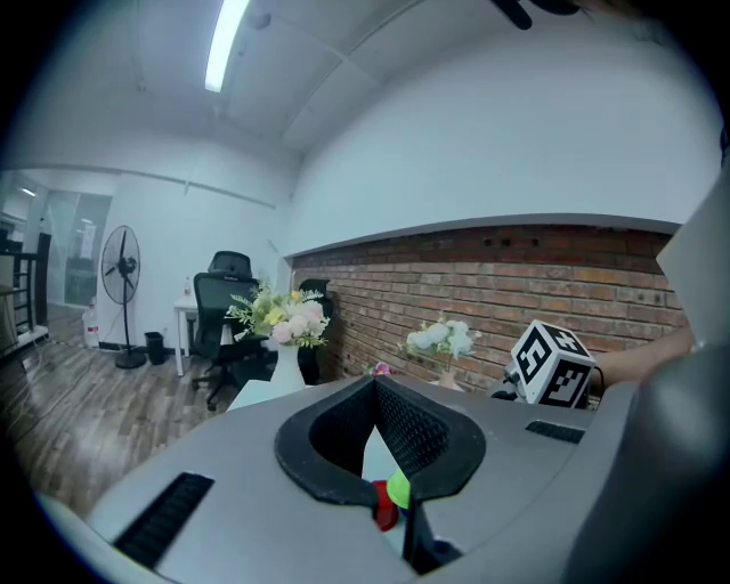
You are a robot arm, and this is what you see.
Question: What is the depth value of the spot at x=294, y=283?
a: 6.53 m
b: 2.16 m
c: 4.52 m
d: 3.12 m
Answer: b

Question: Measure how far the brick wall seen at x=513, y=284 and the spot at x=272, y=251 are from each other.
a: 1.04 m
b: 2.63 m
c: 0.65 m
d: 1.66 m
Answer: b

Question: Next, the distance between the spot at x=294, y=283 and the spot at x=367, y=162.
a: 0.68 m
b: 1.68 m
c: 1.06 m
Answer: b

Question: At what distance from the camera does the spot at x=367, y=162 appear?
a: 1.08 m
b: 0.57 m
c: 0.31 m
Answer: a

Question: What's the distance to the brick wall seen at x=513, y=284 from the camera position?
a: 0.28 m
b: 0.13 m
c: 0.57 m
d: 0.07 m
Answer: c

Question: I'd like to know the distance between the spot at x=338, y=270 and the spot at x=294, y=254.
a: 1.79 m
b: 0.22 m
c: 0.45 m
d: 0.90 m
Answer: d

